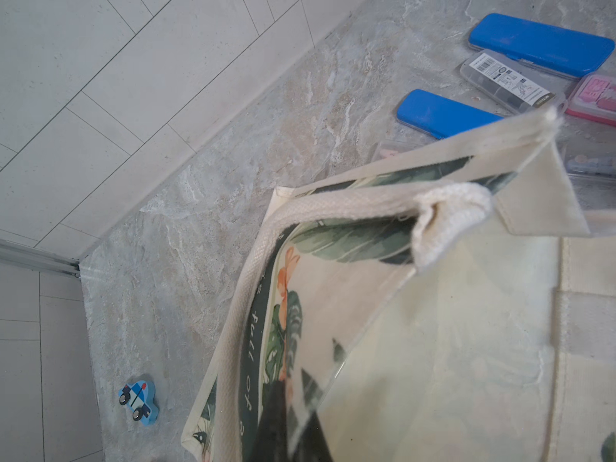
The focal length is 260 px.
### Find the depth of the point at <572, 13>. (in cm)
around 39.2cm

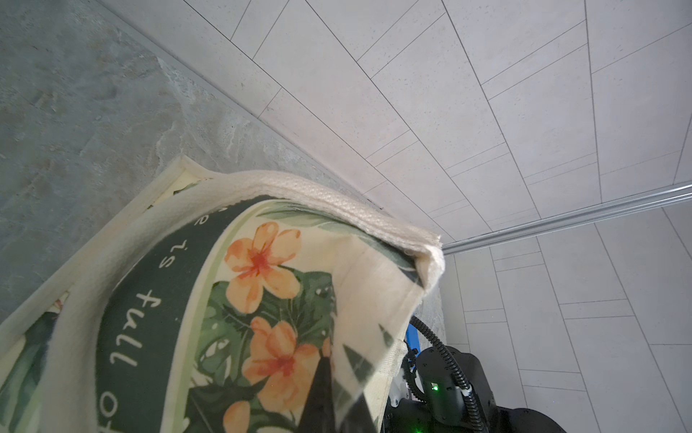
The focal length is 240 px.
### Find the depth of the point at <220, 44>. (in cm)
around 37.1cm

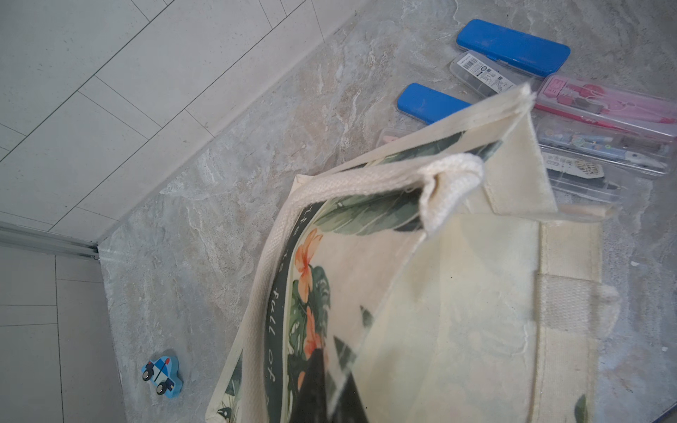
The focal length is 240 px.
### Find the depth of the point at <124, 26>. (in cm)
around 36.4cm

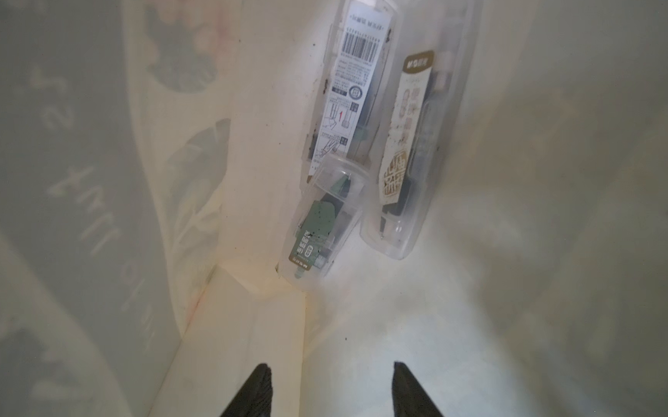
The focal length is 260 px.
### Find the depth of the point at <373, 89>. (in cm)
around 18.3cm

